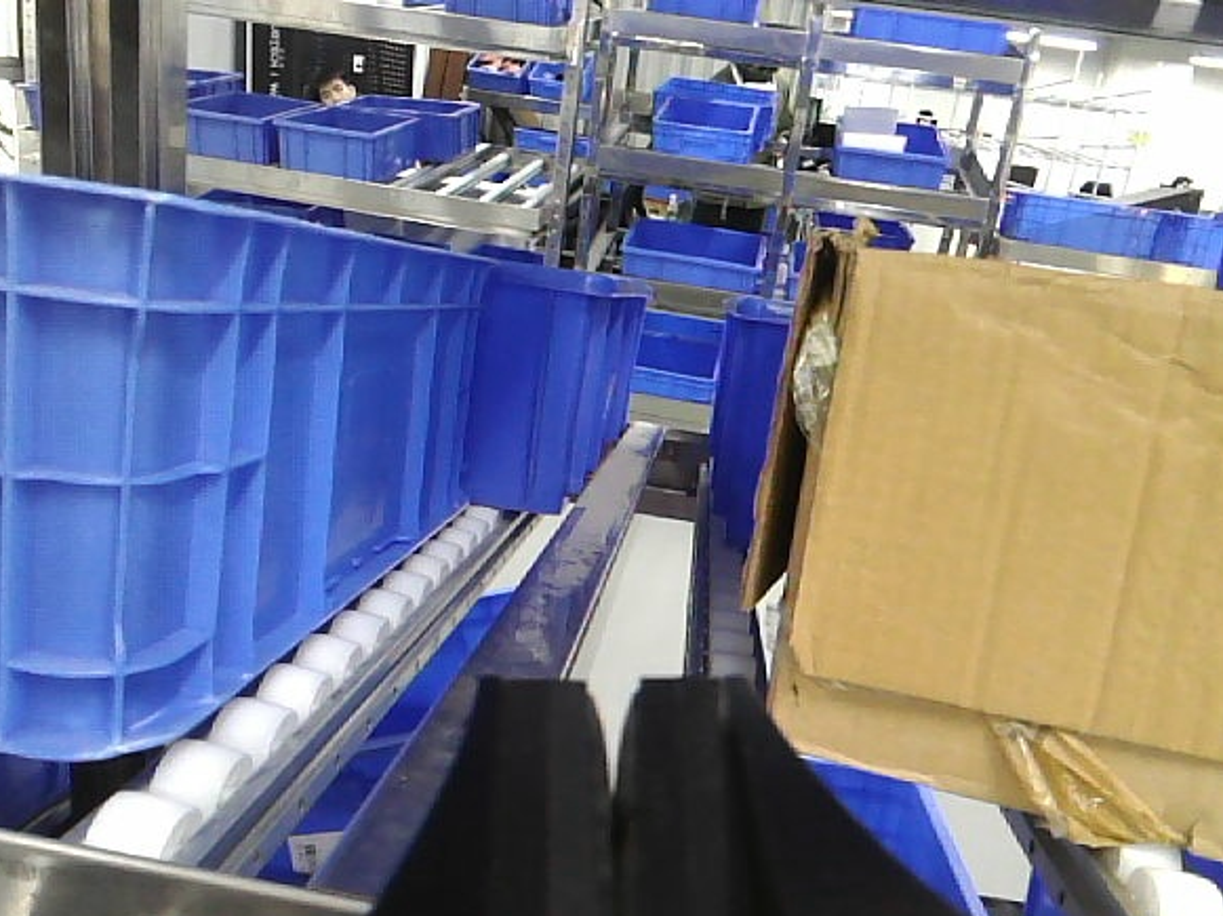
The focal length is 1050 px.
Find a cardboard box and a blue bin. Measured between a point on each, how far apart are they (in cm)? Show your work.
Cardboard box: at (1030, 527), depth ≈ 36.6 cm
Blue bin: at (344, 142), depth ≈ 257.5 cm
Difference in the image plane ≈ 113.2 cm
Depth difference = 257.5 - 36.6 = 220.9 cm
Distance = √(difference in the image plane² + depth difference²) = √(113.2² + 220.9²) = 248.2 cm
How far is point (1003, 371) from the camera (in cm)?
36.3
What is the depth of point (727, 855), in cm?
8.5
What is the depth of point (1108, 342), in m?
0.356
